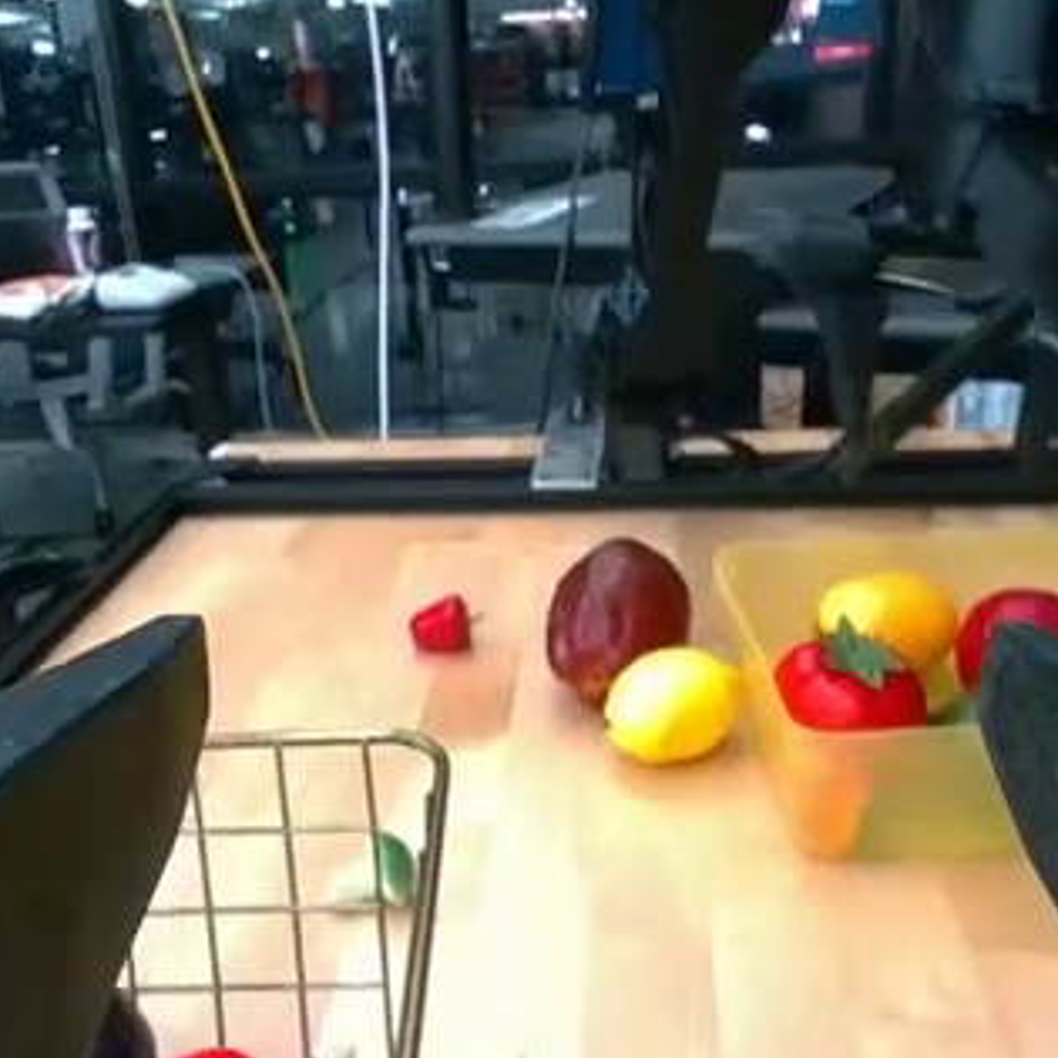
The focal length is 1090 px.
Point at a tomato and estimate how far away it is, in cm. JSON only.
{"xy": [851, 693], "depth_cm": 46.4}
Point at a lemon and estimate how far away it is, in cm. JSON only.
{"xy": [673, 703], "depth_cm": 50.9}
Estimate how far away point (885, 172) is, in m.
1.570
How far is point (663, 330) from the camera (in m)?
0.750
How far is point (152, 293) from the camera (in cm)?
207.4
